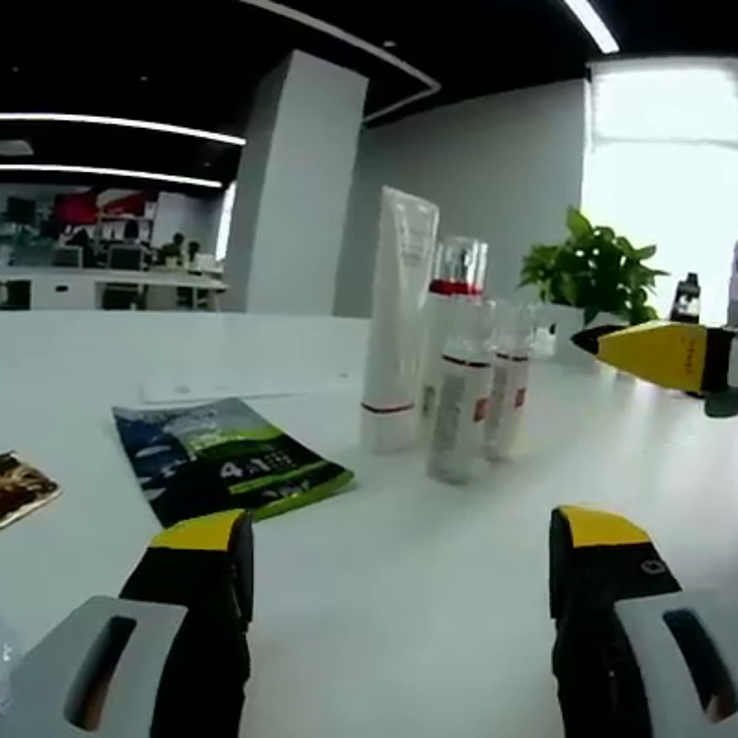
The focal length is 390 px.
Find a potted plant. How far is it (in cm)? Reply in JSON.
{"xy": [592, 276], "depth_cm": 80.7}
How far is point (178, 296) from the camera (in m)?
3.020
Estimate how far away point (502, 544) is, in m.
0.182
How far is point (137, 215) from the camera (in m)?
3.968
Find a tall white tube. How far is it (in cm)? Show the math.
Location: (407, 224)
Edge pixels: (386, 451), (411, 197)
Span in pixels = sqrt((411 - 386)^2 + (451 - 197)^2) = 255 px
Actual span: about 18.3 cm
Distance from the camera = focal length * actual span / span in pixels = 390 * 18.3 / 255 = 28.0 cm
